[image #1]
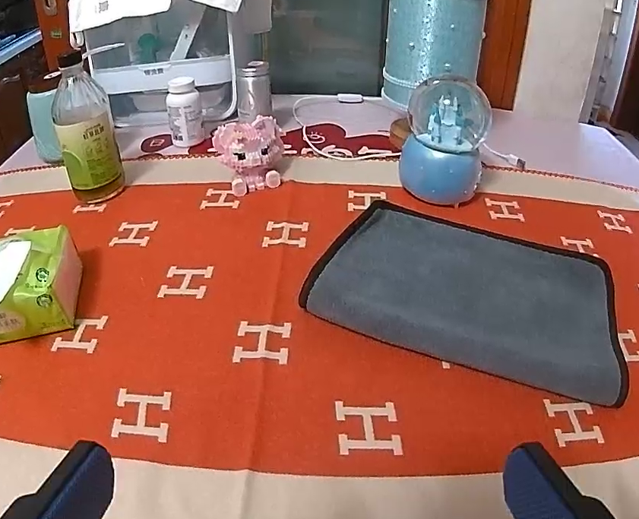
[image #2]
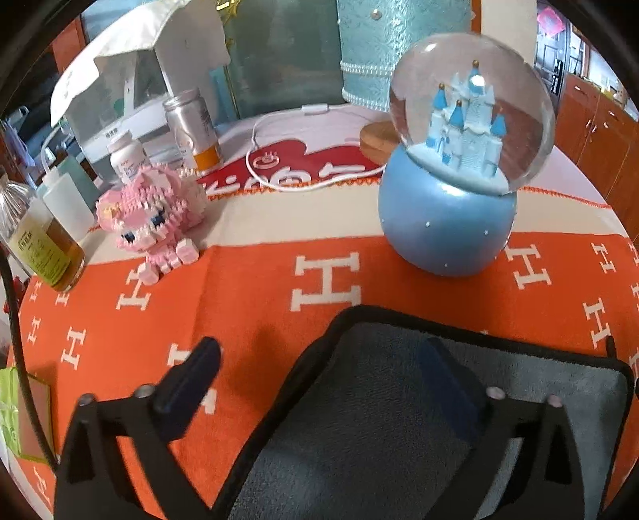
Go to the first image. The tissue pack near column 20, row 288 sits 35 cm from the camera.
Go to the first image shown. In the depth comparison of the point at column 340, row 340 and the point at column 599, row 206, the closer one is the point at column 340, row 340.
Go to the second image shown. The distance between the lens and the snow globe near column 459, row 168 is 11 cm.
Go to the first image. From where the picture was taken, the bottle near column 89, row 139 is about 50 cm away.
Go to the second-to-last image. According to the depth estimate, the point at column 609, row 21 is 235 cm from the camera.
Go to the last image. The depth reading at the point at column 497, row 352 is 11 cm.
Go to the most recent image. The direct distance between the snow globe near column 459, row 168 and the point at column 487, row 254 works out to 6 cm.
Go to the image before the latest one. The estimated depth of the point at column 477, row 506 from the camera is 28 cm.
